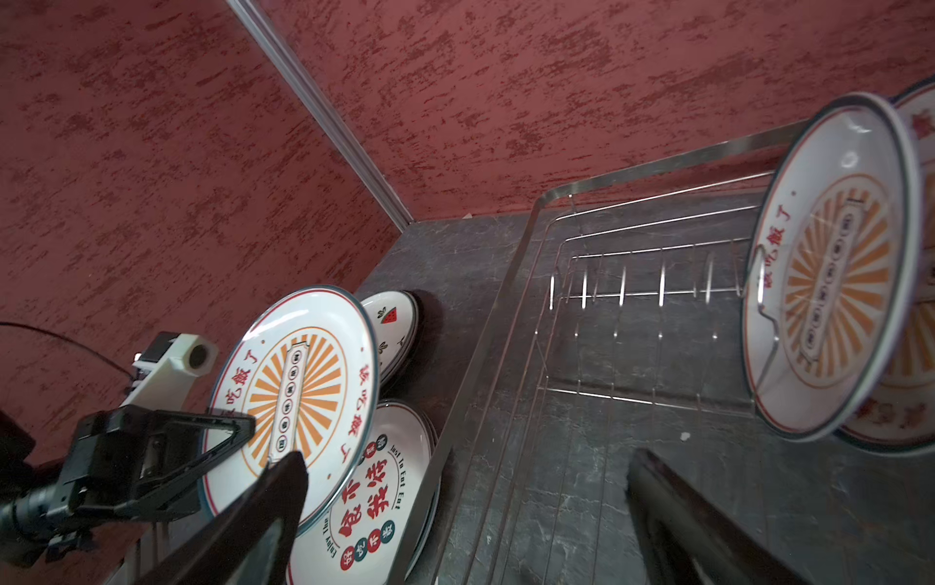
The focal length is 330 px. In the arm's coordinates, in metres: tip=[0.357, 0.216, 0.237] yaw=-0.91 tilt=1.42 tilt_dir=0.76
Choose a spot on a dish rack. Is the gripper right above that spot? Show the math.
Dish rack: pixel (605, 368)
Where the gripper would land: below the picture
Error right in the picture ~ 0.042 m
Error up in the picture ~ 0.169 m
Picture right, in the arm's axes = (cos(yaw), sin(yaw)) = (cos(-0.91), sin(-0.91)) = (0.614, -0.790)
Picture up, in the arm's axes = (-sin(yaw), cos(yaw)) = (0.790, 0.614)
Move = error right * picture right + error up * picture up = 0.042 * (0.614, -0.790) + 0.169 * (0.790, 0.614) = (0.159, 0.071) m
Target = tip + move = (0.357, 0.216) + (0.159, 0.071) = (0.516, 0.287) m
Length of the move = sqrt(0.159**2 + 0.071**2) = 0.174 m
Lined up (within 0.02 m)? 0.174 >= 0.02, so no
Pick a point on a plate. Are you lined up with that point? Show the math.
Plate: pixel (839, 226)
Where the gripper would land: below the picture
Error right in the picture ~ 0.189 m
Error up in the picture ~ 0.118 m
Picture right, in the arm's axes = (cos(yaw), sin(yaw)) = (cos(-0.91), sin(-0.91)) = (0.614, -0.790)
Picture up, in the arm's axes = (-sin(yaw), cos(yaw)) = (0.790, 0.614)
Move = error right * picture right + error up * picture up = 0.189 * (0.614, -0.790) + 0.118 * (0.790, 0.614) = (0.209, -0.077) m
Target = tip + move = (0.357, 0.216) + (0.209, -0.077) = (0.566, 0.139) m
Length of the move = sqrt(0.209**2 + (-0.077)**2) = 0.223 m
Lined up (within 0.02 m)? 0.223 >= 0.02, so no
